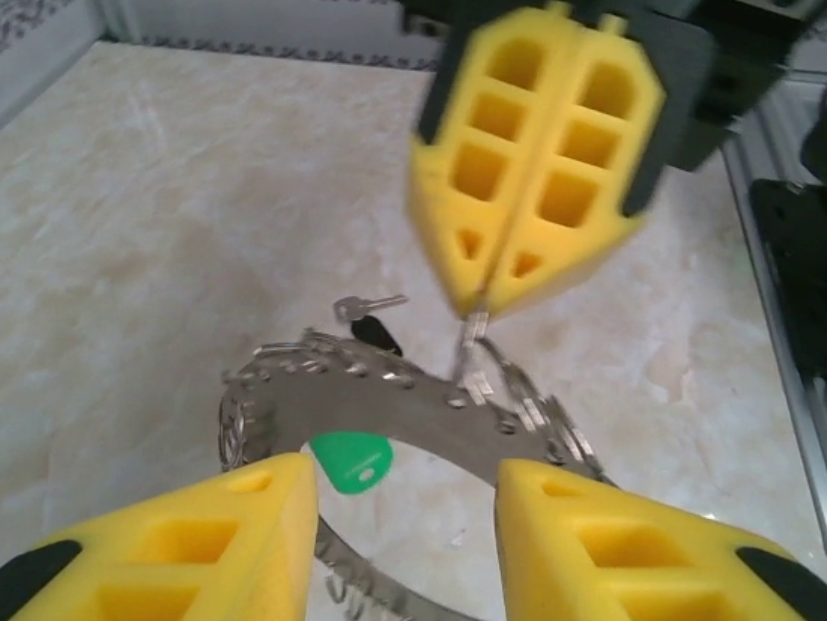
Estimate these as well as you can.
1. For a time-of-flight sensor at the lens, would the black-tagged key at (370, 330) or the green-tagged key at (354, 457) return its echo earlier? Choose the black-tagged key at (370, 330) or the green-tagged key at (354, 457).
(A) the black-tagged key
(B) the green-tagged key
B
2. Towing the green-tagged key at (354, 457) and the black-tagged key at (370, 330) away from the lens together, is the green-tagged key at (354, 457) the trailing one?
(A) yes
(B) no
A
